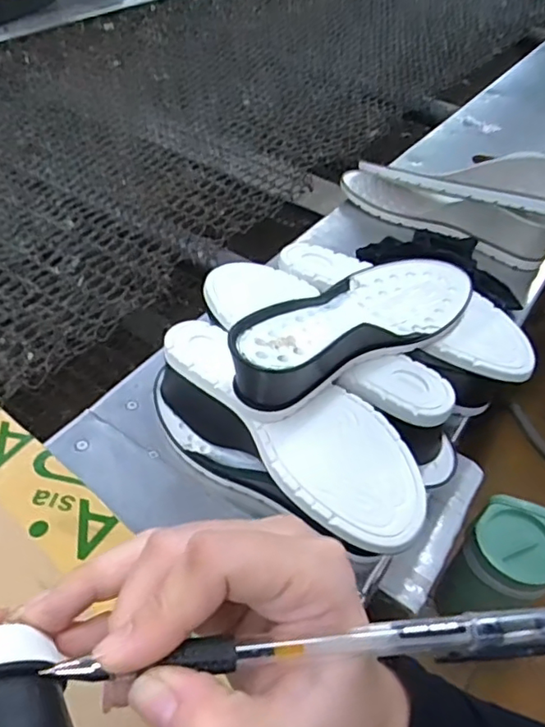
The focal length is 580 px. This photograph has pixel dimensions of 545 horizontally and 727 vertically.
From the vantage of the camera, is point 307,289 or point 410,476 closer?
point 410,476

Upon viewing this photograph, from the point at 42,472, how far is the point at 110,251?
1.050ft

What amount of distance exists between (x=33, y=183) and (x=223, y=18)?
2.481 ft

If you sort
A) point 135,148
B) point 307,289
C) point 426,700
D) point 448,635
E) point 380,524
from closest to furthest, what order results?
point 448,635, point 426,700, point 380,524, point 307,289, point 135,148

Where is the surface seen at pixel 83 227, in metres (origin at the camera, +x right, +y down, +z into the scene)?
(-0.228, -0.164, 0.702)

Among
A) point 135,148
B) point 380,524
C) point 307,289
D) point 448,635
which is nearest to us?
point 448,635

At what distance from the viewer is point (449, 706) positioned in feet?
0.771

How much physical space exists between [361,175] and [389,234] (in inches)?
4.62

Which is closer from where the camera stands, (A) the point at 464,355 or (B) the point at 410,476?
(B) the point at 410,476

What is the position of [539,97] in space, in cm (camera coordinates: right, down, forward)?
(45.4, -45.2, 98.9)

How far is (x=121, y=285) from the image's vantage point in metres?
0.634

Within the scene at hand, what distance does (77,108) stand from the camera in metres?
0.934

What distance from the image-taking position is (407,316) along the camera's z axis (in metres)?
0.478

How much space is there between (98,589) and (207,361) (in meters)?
0.266

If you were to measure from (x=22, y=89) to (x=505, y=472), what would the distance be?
135.9cm

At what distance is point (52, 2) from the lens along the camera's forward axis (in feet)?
4.077

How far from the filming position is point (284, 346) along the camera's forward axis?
15.41 inches

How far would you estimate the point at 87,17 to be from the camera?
120.2 cm

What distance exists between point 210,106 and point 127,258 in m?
0.440

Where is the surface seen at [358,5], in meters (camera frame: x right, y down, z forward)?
(0.211, -0.883, 1.435)

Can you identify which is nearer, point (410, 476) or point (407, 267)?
point (410, 476)

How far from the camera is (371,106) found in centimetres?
101.4

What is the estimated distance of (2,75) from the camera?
992 mm
